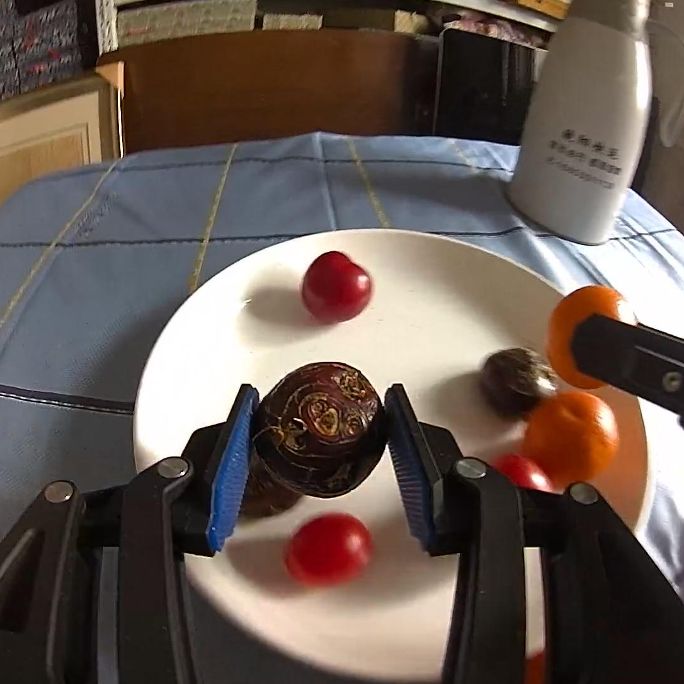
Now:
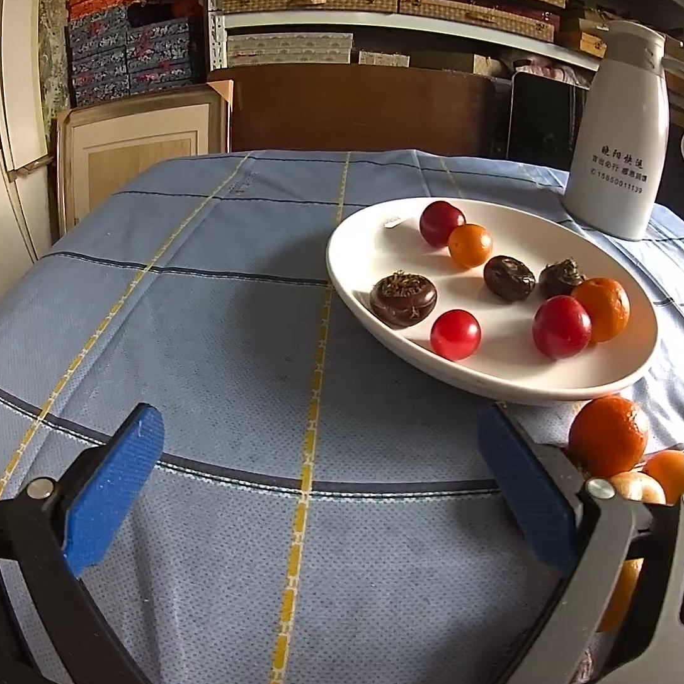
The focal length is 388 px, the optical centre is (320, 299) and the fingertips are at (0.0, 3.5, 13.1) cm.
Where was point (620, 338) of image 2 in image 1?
[602, 479]
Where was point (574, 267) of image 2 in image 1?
[532, 363]
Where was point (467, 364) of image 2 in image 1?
[343, 593]
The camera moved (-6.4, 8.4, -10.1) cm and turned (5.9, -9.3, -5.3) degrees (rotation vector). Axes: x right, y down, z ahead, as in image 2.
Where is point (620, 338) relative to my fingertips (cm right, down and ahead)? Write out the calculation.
Match in image 1: (602, 479)
Lens distortion: too large to triangulate
Estimated depth ≈ 21.2 cm
Right of the camera ≈ 21.2 cm
Down from the camera ≈ 2.8 cm
Offset = (right, down, depth) - fingertips = (21.2, 2.8, 21.2) - (0.0, 3.5, 13.1) = (21.2, -0.7, 8.1) cm
If I closed now, would that point be between the fingertips? no
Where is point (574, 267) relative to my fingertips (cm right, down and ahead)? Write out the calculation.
Match in image 1: (532, 363)
Lens distortion: too large to triangulate
Estimated depth ≈ 24.8 cm
Right of the camera ≈ 19.3 cm
Down from the camera ≈ -2.4 cm
Offset = (right, down, depth) - fingertips = (19.3, -2.4, 24.8) - (0.0, 3.5, 13.1) = (19.3, -5.9, 11.7) cm
If I closed now, would that point be between the fingertips? no
